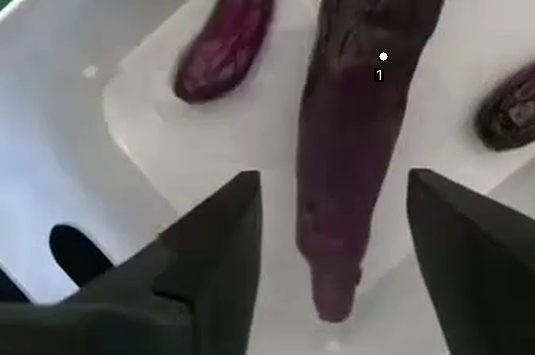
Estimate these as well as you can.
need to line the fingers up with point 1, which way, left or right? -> right
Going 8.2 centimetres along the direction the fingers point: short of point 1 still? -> no
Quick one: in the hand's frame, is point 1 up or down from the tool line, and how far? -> up by 1.9 centimetres
